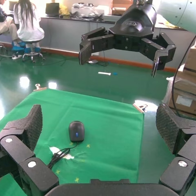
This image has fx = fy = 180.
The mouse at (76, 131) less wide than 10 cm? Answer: Yep
